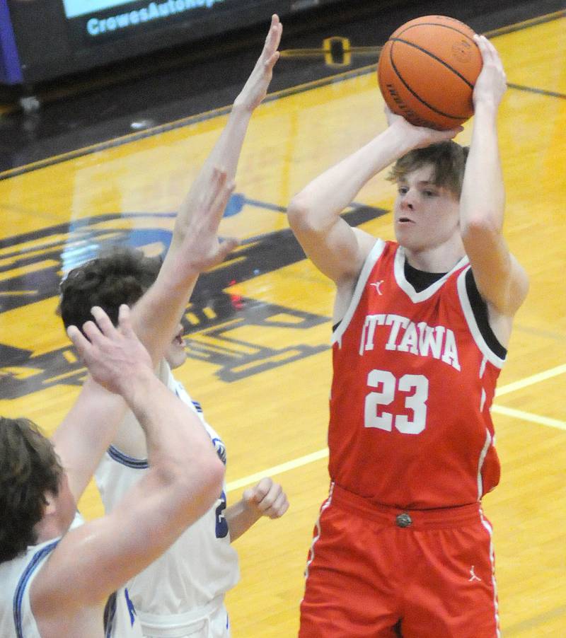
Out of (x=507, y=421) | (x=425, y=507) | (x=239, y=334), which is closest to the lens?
(x=425, y=507)

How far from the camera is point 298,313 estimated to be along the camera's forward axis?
16.6 m

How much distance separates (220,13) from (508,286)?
2067 cm

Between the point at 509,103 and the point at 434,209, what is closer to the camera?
the point at 434,209

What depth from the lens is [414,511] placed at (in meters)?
7.60

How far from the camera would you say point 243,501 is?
26.0 ft

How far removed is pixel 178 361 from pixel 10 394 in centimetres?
727

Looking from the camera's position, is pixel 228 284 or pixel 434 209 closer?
pixel 434 209

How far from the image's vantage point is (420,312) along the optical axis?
25.3 feet

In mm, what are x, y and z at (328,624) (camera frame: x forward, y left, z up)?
(7547, -127, -847)

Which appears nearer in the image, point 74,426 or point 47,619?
point 47,619

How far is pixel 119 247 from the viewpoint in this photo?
7.87 meters

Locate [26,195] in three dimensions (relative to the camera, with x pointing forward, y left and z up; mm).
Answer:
(21516, 2030, 977)

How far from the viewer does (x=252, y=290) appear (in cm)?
1742

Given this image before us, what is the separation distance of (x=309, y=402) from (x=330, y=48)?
47.4 ft

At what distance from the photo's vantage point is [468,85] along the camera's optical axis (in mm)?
7809

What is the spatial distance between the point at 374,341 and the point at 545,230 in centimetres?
1071

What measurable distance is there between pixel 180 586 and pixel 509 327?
3.87 ft

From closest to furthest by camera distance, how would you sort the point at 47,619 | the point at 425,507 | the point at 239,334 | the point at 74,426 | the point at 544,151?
the point at 47,619 < the point at 74,426 < the point at 425,507 < the point at 239,334 < the point at 544,151

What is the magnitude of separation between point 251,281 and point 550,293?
7.32 ft

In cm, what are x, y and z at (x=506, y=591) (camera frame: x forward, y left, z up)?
(1067, -88, -107)

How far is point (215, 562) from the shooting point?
302 inches

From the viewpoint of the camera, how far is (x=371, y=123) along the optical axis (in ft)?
75.7
